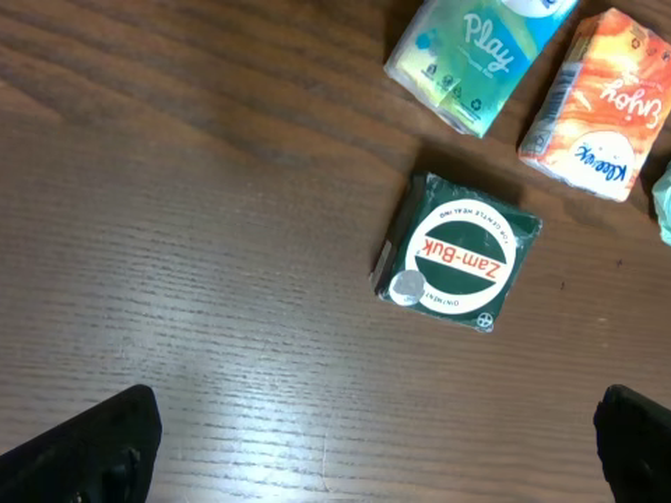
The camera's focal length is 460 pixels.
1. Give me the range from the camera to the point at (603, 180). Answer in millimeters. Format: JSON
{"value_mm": 203}
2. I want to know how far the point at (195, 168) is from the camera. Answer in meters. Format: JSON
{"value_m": 0.205}
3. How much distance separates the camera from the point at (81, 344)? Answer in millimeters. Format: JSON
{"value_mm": 216}
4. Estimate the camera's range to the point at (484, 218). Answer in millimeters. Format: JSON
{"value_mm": 202}
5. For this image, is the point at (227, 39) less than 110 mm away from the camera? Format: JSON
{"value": false}
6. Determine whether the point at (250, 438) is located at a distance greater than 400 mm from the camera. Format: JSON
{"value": false}
